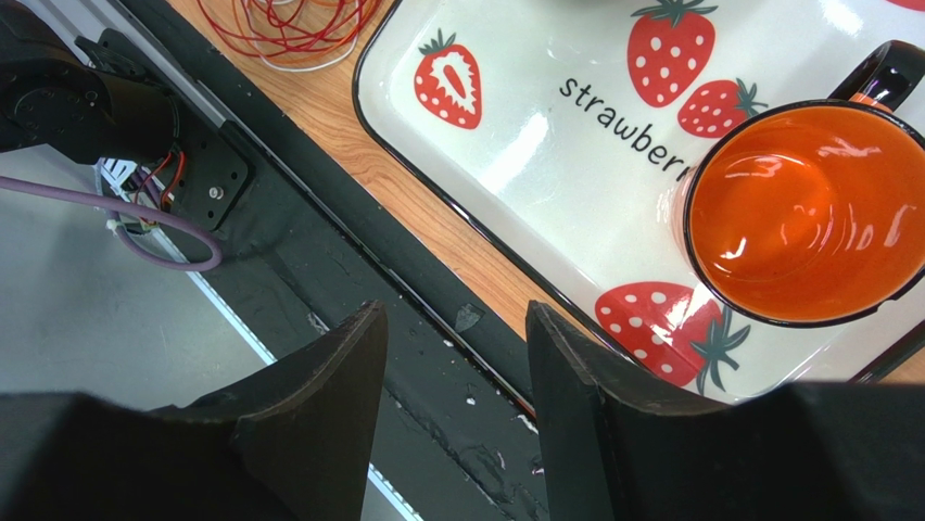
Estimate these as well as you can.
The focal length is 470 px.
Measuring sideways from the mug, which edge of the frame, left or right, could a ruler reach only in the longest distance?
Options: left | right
left

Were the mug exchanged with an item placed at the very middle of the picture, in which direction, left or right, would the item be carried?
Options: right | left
right

